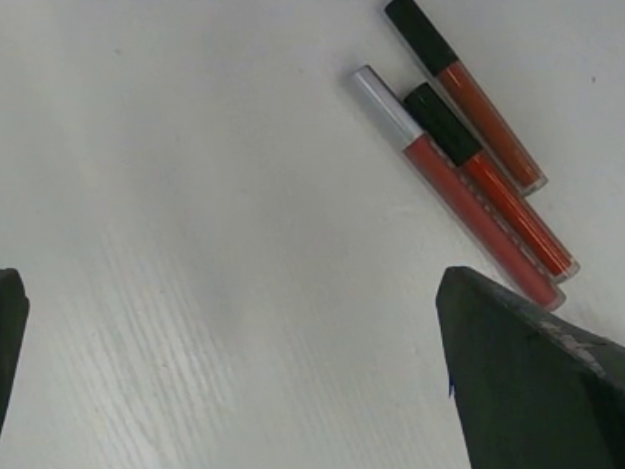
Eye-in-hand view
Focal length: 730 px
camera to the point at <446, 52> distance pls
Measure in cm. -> 31.9 centimetres
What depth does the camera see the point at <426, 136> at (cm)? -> 31.9 centimetres
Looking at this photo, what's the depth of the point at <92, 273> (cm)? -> 31.9 centimetres
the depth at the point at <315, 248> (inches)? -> 12.8 inches
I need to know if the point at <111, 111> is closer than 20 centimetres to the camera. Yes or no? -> no
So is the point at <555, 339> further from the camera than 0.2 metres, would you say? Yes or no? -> no
